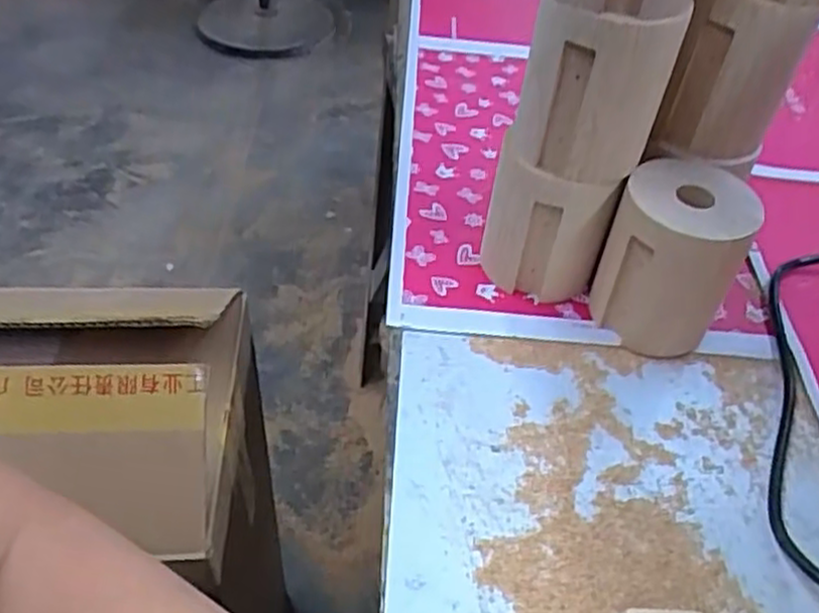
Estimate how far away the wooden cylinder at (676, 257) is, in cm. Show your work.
Edge pixels: (713, 166), (623, 346)
Physical size ≈ 13.0 cm
Size in pixels = √((713 − 623)² + (346 − 166)²) = 201 px
Focal length ≈ 770 px
Depth = focal length × physical size ÷ size in pixels = 770 × 13.0 ÷ 201 = 49.8 cm
